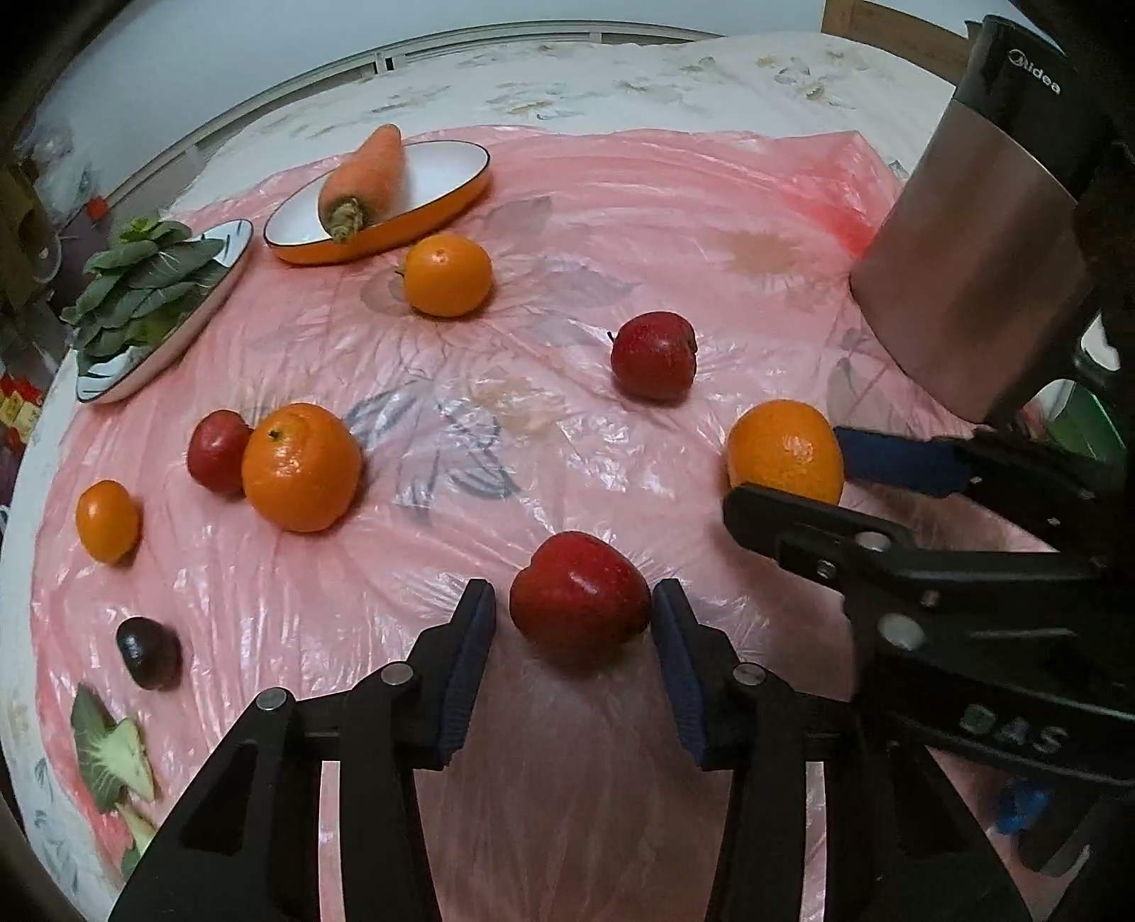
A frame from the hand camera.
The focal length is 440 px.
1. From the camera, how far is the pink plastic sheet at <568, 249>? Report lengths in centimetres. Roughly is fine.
20 centimetres.
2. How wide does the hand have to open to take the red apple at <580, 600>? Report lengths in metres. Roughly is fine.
0.03 metres.
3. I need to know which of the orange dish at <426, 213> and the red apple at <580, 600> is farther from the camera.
The orange dish.
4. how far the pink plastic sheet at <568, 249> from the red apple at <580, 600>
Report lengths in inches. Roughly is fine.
7 inches.
